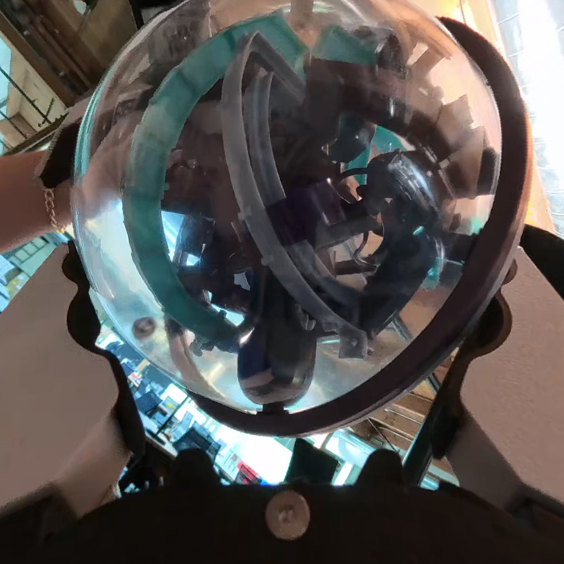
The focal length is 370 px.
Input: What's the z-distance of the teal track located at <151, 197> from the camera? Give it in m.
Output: 0.101 m
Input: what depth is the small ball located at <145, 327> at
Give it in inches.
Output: 4.2 in
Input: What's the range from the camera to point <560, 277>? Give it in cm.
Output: 90.8 cm
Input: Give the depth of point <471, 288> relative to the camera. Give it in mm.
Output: 87 mm
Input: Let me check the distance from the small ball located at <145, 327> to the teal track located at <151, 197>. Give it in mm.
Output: 37 mm
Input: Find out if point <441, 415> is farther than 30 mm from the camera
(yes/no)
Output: yes
